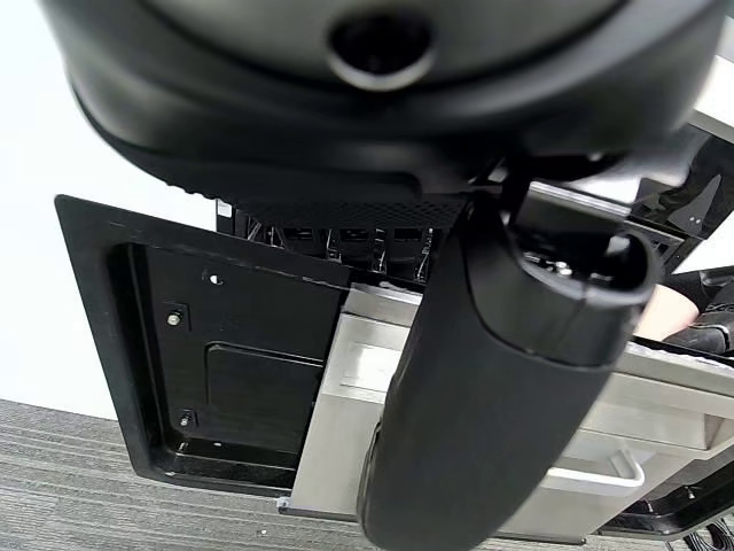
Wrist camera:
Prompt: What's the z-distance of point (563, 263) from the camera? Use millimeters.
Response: roughly 63 millimeters

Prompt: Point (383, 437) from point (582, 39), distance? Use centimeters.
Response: roughly 9.7 centimeters

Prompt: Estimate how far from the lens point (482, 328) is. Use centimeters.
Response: roughly 6.9 centimeters

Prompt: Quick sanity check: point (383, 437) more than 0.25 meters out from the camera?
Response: no

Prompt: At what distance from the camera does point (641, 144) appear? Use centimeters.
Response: roughly 5.1 centimeters

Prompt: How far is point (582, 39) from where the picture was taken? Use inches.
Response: roughly 1.7 inches

